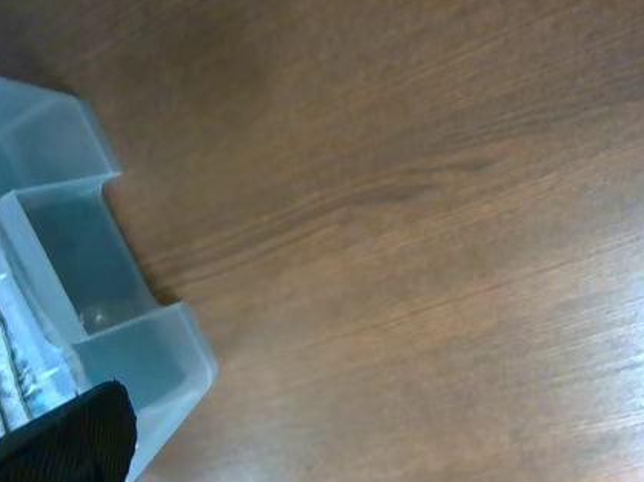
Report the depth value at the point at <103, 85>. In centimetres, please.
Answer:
37.0 cm
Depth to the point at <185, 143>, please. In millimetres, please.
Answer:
359 mm
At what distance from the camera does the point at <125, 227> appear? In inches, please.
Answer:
15.2 in
